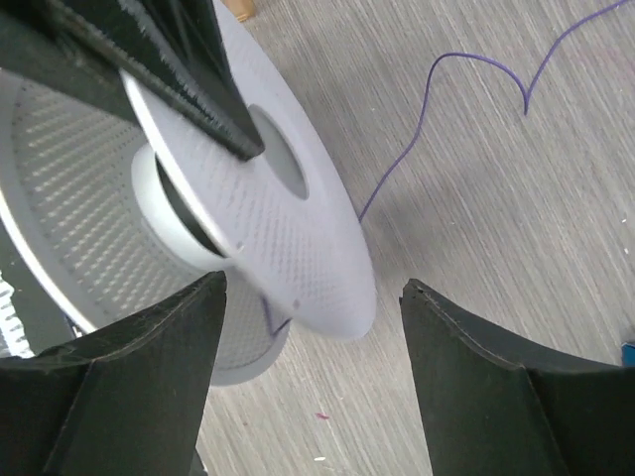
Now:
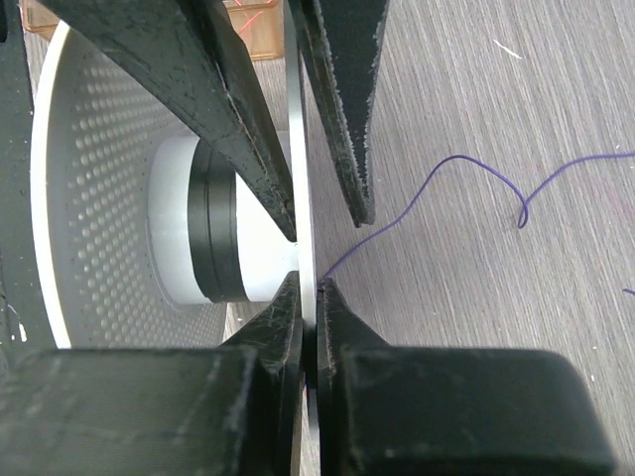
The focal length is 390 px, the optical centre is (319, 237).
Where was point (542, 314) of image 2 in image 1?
[562, 200]
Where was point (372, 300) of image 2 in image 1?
[391, 224]
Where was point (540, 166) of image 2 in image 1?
[534, 51]
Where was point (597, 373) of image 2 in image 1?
[631, 246]
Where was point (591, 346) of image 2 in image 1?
[620, 220]
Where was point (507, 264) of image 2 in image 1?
[517, 159]
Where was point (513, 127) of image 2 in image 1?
[498, 18]
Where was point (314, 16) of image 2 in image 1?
moved
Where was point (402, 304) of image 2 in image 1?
[420, 221]
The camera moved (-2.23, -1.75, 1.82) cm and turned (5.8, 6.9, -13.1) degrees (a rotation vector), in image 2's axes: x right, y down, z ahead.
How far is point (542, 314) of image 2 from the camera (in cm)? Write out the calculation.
Match in image 1: (562, 200)
Lens distortion: small
Without the rotation = (562, 200) rotated by (-5.8, -6.9, 13.1) degrees = (499, 288)
Shift in x = 499 - 542 = -43 px
Pixels from centre = 499 - 319 = 180 px
Depth = (focal length * move right - pixels from centre * move ahead) / shift = (390 * (-2.23) - 180 * 1.82) / (-43) = (-869.7 - 327.6) / (-43) = -1197.3 / (-43) = 27.8 cm
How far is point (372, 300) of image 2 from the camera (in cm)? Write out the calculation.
Match in image 1: (391, 224)
Lens distortion: small
Without the rotation = (391, 224) rotated by (-5.8, -6.9, 13.1) degrees = (340, 274)
Shift in x = 340 - 372 = -32 px
Pixels from centre = 340 - 319 = 21 px
Depth = (focal length * move right - pixels from centre * move ahead) / shift = (390 * (-2.23) - 21 * 1.82) / (-32) = (-869.7 - 38.22) / (-32) = -907.92 / (-32) = 28.4 cm
